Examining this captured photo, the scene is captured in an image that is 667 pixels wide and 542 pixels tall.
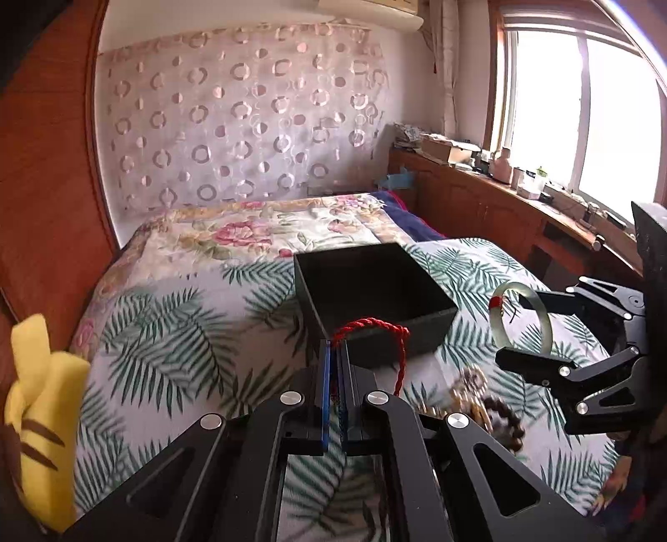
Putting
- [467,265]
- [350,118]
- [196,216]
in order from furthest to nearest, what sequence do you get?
[350,118] → [196,216] → [467,265]

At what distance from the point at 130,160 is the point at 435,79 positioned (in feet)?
8.512

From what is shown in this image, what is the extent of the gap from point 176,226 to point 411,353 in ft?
3.972

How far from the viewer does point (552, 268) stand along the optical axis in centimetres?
116.2

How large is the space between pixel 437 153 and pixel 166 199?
6.896 ft

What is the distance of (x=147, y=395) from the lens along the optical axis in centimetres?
17.7

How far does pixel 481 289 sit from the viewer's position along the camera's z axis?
33.0 centimetres

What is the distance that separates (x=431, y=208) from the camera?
1735mm

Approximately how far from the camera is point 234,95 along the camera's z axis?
1394 mm

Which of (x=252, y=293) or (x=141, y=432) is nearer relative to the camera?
(x=141, y=432)

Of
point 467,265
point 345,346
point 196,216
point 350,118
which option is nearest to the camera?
point 345,346

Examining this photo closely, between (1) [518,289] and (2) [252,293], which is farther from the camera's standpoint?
(2) [252,293]

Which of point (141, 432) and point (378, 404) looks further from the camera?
point (141, 432)

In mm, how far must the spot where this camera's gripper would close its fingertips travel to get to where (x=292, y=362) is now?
111

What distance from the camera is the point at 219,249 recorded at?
92.3 cm

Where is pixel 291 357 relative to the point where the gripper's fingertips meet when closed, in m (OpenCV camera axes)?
(-0.039, 0.034, 0.103)

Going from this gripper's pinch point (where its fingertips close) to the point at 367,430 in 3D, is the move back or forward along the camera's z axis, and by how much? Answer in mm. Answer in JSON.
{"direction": "back", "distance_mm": 64}

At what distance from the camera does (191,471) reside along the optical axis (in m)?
0.043

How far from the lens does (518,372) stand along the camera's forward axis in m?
0.120

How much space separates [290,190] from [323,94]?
2.813 ft

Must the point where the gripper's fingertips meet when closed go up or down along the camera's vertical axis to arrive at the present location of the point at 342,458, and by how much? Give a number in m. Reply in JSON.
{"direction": "down", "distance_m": 0.095}

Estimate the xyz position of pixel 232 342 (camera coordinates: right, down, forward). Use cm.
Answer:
(-10.2, 5.9, 24.2)

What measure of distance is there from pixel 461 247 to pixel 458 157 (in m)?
1.487

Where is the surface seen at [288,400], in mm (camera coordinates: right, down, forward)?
(-14, 37, 75)

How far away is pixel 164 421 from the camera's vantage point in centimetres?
16.2

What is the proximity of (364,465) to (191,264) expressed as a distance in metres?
0.884

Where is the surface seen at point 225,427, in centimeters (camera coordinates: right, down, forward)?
(-3.2, 4.2, 6.2)
